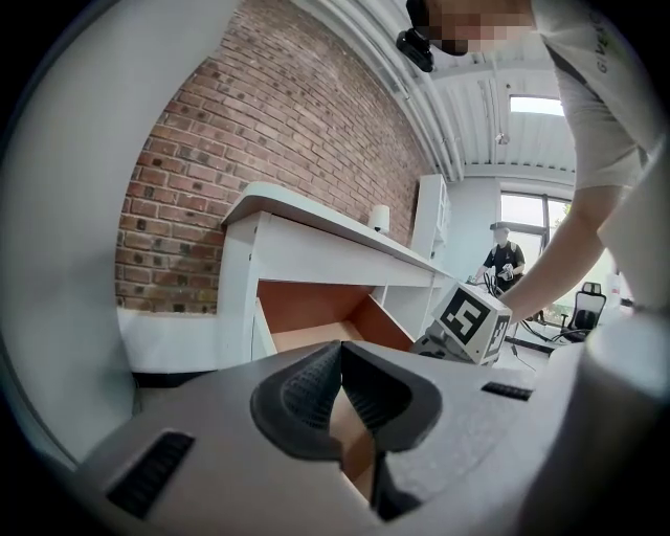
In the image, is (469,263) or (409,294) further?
(469,263)

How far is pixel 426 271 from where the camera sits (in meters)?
0.647

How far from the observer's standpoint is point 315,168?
30.35 inches

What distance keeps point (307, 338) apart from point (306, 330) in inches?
0.82

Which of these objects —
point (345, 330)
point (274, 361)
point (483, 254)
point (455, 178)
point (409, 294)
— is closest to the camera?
point (274, 361)

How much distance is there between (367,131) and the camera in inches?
38.57

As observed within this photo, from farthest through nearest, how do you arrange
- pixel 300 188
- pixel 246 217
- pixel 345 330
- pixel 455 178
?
pixel 455 178 > pixel 300 188 > pixel 345 330 > pixel 246 217

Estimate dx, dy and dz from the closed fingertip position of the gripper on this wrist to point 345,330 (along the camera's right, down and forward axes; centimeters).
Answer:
(1.4, 11.0, 28.1)

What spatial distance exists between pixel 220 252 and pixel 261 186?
597 millimetres

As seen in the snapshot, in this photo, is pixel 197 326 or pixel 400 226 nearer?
pixel 197 326

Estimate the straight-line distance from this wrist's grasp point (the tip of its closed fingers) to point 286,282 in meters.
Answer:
0.150

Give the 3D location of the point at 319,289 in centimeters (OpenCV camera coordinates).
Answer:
(-3.2, 4.1, 28.3)

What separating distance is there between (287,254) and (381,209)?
0.980 meters

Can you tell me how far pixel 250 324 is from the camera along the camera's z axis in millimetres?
176

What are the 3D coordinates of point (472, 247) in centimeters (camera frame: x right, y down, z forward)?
(221.5, -31.9, 212.6)

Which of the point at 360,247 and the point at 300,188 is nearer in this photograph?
the point at 360,247

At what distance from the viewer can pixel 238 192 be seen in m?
0.550

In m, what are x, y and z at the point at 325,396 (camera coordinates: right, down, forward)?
(-0.007, 0.075, 0.077)

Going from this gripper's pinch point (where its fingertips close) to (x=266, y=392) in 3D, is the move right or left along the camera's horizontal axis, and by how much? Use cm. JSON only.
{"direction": "left", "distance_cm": 3.4}

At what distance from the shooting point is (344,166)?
0.909 meters

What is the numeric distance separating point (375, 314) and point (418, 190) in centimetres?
200.2

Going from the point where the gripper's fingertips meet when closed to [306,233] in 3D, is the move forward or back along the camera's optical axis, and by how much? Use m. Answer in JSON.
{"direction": "forward", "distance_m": 0.099}

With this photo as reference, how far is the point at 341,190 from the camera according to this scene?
92.9cm

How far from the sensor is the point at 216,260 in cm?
54.3

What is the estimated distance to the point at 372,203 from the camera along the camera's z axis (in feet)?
3.825

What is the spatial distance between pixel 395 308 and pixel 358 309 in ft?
1.766

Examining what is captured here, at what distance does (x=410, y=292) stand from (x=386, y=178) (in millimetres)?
1019
